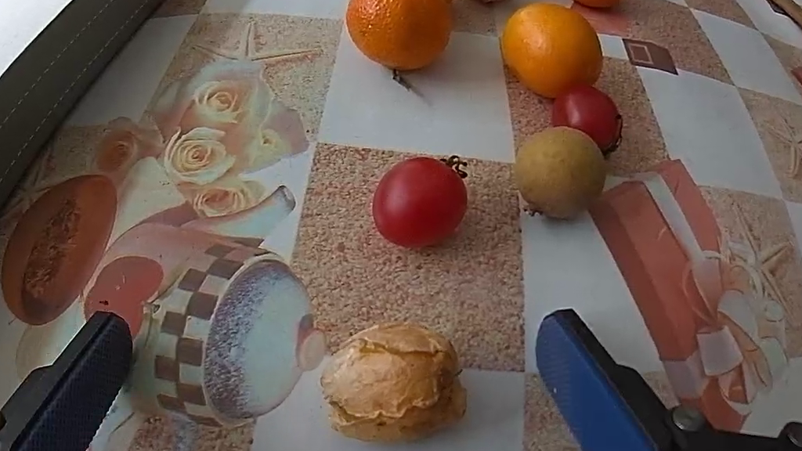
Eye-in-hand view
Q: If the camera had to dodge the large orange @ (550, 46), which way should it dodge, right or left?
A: left
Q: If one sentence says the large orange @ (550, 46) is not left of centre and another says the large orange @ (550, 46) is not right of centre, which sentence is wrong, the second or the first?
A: the second
